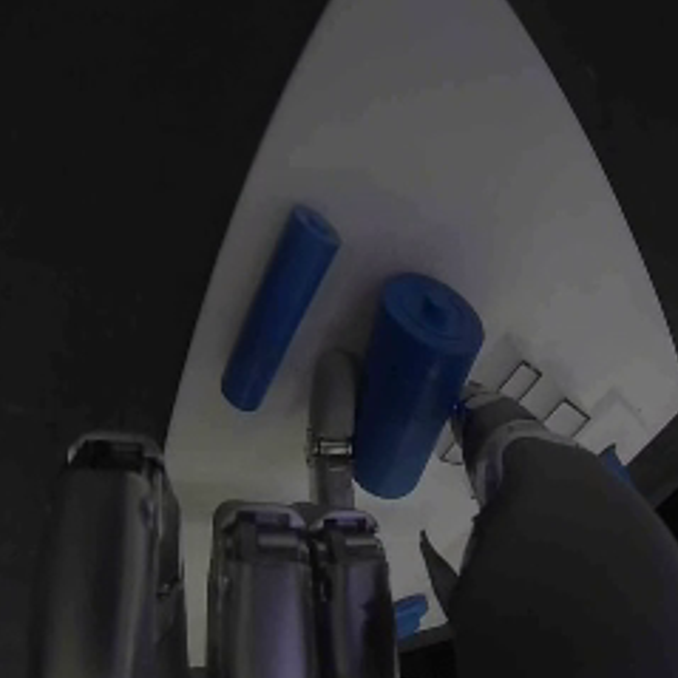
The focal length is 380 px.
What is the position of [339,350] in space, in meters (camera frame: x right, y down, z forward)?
(0.000, 0.003, 0.130)

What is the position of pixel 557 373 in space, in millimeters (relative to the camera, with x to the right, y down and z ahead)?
(110, 10, 175)

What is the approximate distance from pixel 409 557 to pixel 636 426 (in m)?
0.20

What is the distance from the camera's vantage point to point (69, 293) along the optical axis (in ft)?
0.32

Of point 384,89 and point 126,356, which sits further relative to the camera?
point 126,356

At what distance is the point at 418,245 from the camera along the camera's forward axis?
0.388 ft

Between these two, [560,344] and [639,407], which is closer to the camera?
[560,344]

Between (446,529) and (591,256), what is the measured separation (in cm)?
16.9

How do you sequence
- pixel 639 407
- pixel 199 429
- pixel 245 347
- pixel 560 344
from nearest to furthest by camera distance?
pixel 245 347
pixel 199 429
pixel 560 344
pixel 639 407

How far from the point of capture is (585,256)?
138 millimetres

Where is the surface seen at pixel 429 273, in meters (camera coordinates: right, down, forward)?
(0.029, -0.018, 0.125)

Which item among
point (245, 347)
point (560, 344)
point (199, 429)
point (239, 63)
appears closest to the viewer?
point (239, 63)

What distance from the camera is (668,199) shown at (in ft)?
0.43

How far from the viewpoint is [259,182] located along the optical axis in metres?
0.10

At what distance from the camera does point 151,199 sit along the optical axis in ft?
0.30

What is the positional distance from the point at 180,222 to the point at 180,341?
0.03 meters

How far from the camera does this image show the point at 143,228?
3.76 inches

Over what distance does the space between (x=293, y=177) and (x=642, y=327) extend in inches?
7.82

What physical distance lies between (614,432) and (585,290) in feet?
0.45

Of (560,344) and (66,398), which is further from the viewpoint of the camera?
(560,344)

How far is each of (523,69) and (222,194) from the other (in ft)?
0.28

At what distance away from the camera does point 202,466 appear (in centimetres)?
14.0

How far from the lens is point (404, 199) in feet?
0.36
